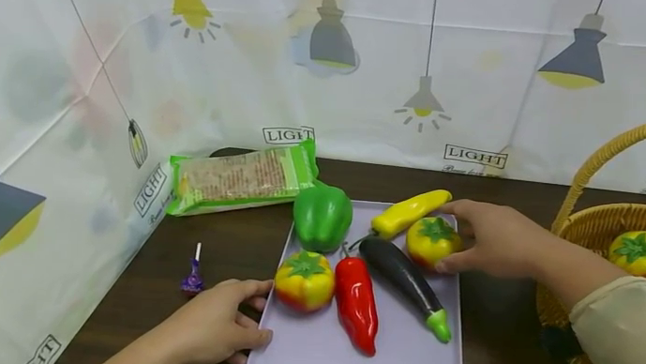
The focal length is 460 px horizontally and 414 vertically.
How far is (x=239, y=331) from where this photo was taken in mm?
444

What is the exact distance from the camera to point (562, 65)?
53.1 centimetres

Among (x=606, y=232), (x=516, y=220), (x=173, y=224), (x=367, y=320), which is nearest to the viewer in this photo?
(x=516, y=220)

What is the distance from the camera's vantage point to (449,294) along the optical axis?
19.68 inches

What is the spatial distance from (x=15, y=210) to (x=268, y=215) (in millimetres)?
320

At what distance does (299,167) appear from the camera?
0.694 m

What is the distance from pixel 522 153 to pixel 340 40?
12.07 inches

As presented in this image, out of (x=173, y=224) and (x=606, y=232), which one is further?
(x=173, y=224)

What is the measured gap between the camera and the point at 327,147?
75.0 cm

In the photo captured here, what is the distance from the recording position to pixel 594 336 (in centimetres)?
31.0

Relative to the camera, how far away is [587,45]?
0.505m

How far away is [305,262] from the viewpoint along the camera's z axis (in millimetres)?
502

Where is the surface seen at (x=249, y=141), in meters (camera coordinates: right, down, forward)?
(-0.117, -0.071, 0.773)

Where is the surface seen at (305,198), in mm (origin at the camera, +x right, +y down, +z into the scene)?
(-20, 23, 575)

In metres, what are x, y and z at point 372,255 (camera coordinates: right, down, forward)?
(0.060, 0.100, 0.552)

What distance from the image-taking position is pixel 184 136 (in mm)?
739

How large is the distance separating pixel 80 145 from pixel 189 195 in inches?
7.68

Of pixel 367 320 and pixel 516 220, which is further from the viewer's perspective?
pixel 367 320

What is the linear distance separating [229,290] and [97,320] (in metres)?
0.185

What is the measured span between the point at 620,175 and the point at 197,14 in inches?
24.64

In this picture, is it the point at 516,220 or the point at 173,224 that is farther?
the point at 173,224

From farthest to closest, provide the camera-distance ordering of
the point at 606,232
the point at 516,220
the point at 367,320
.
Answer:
the point at 606,232 > the point at 367,320 > the point at 516,220

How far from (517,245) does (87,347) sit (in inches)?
18.80
